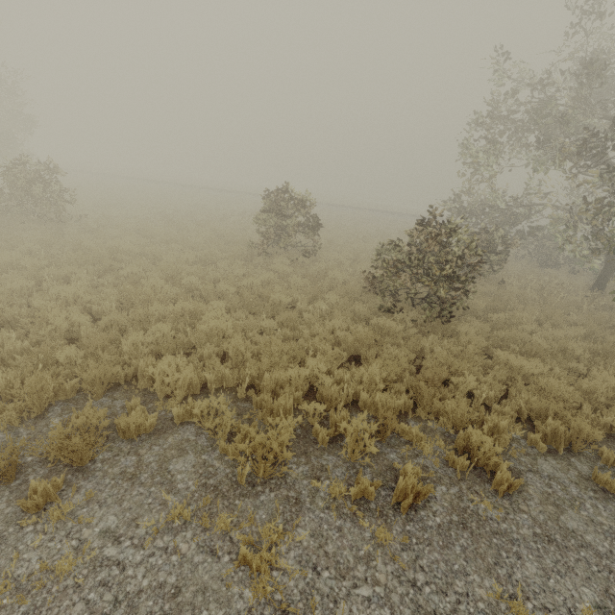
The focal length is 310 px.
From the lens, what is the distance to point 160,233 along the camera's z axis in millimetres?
14156

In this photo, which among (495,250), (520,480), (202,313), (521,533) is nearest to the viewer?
(521,533)

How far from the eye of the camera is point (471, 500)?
397 cm

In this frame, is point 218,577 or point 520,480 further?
point 520,480

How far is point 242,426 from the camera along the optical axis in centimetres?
437

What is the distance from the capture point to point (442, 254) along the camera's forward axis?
8.16 metres

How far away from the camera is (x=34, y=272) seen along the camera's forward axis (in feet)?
27.6

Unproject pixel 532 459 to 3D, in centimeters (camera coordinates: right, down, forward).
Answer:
(347, 235, 474)

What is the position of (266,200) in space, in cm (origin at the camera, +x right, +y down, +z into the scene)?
(-169, -444, 1275)

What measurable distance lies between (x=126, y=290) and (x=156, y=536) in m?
6.37

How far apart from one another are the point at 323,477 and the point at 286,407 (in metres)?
1.16

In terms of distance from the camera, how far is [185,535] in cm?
320

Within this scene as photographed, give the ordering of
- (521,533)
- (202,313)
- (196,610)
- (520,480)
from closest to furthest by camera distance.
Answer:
(196,610) < (521,533) < (520,480) < (202,313)

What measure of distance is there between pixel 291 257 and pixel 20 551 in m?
11.0

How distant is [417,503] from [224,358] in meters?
4.35

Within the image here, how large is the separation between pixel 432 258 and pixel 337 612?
25.1 ft

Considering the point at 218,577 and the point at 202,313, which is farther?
the point at 202,313

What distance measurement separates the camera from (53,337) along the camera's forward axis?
6.11 metres

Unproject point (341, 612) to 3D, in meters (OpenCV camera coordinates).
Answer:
(0.31, 2.76, 2.78)

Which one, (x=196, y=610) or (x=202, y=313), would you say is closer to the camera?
(x=196, y=610)

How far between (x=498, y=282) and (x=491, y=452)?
10400 millimetres

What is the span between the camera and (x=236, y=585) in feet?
9.41

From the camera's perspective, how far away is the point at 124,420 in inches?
159
